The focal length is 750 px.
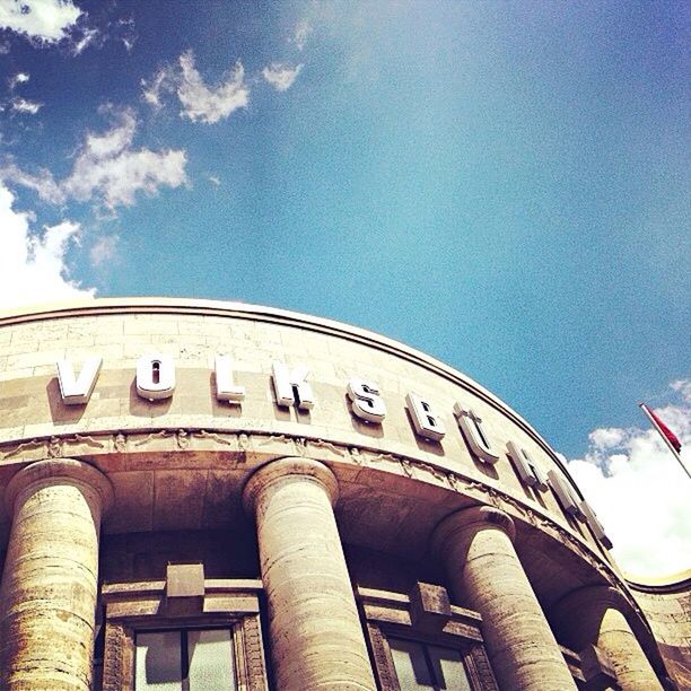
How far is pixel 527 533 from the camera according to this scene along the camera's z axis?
2019cm

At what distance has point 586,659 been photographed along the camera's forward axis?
18.7 meters

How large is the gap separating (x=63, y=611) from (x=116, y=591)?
2.12 m

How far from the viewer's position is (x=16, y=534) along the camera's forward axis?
14.4 meters

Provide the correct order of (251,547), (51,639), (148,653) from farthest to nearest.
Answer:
(251,547) > (148,653) > (51,639)

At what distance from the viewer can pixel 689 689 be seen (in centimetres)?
2492

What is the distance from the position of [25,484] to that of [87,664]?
4.21 meters

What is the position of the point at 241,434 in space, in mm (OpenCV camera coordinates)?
(-2362, 2005, 17000)

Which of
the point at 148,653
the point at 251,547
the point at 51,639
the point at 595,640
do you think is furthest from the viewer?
the point at 595,640

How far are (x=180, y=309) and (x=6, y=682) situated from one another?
10.6 meters

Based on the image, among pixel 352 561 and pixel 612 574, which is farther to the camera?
pixel 612 574

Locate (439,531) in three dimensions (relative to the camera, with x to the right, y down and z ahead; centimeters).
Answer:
(239, 470, 1903)

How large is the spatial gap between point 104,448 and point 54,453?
99 centimetres

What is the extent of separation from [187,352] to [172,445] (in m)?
3.30

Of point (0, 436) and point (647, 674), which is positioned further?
point (647, 674)

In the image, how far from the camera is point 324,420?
18.4 metres

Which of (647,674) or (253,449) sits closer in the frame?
(253,449)

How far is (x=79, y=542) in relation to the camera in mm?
14273

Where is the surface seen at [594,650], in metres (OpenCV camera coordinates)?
(6.16, 7.56, 18.61)

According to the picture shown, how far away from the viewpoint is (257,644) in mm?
14961

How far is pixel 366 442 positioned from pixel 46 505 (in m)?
7.36

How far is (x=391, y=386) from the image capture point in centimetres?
2111

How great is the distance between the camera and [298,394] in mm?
18484
